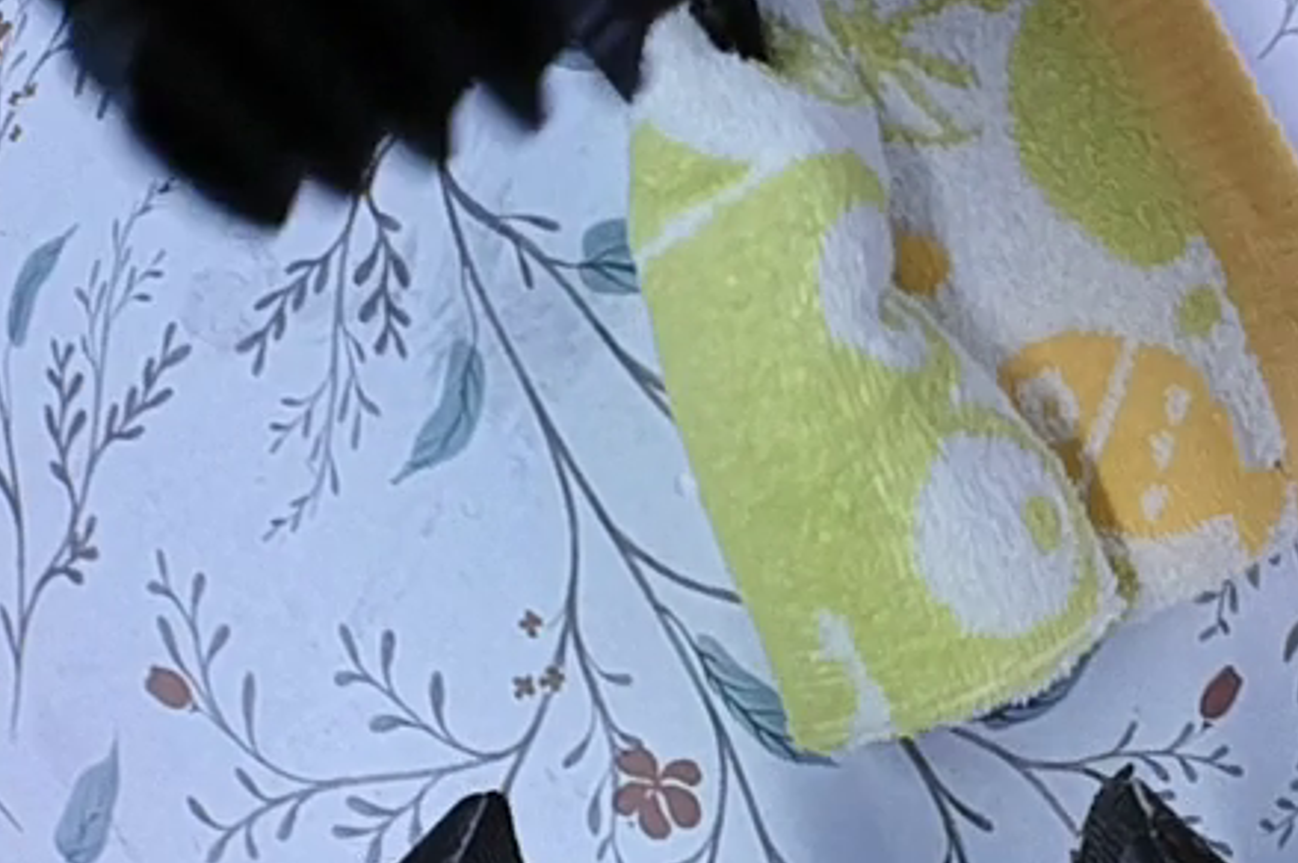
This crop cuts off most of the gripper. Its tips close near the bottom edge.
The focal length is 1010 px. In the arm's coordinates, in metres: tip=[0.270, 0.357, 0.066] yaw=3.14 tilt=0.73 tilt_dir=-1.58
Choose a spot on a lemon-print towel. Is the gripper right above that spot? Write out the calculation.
Lemon-print towel: pixel (1009, 329)
Where the gripper would land: (800, 762)
Gap right in the image ≈ 0.033 m
Gap up in the image ≈ 0.064 m
Image right, in the arm's axes = (cos(yaw), sin(yaw)) = (cos(3.14), sin(3.14)) = (-1.000, 0.002)
Image up, in the arm's axes = (-sin(yaw), cos(yaw)) = (-0.002, -1.000)
Move = gap right × image right + gap up × image up = 0.033 × (-1.000, 0.002) + 0.064 × (-0.002, -1.000) = (-0.033, -0.064) m
Goal = tip + move = (0.270, 0.357) + (-0.033, -0.064) = (0.237, 0.293) m
Distance to move = √((-0.033)² + (-0.064)²) = 0.072 m
Lined up (within 0.02 m)? 0.072 ≥ 0.02, so no
